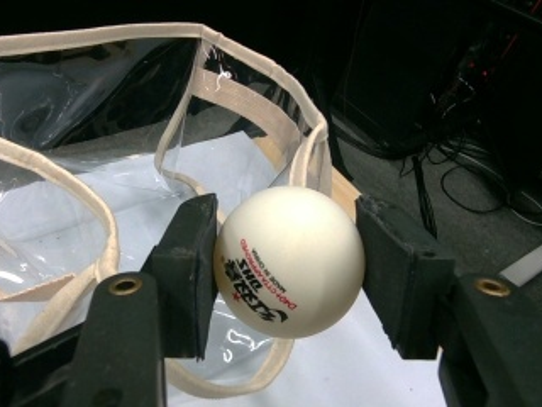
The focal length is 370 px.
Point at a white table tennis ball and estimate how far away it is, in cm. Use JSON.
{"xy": [288, 258], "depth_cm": 8.3}
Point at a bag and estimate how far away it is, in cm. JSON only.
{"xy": [71, 129], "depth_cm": 29.5}
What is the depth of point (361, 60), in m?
1.433
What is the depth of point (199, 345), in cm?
7.8
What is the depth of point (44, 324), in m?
0.160
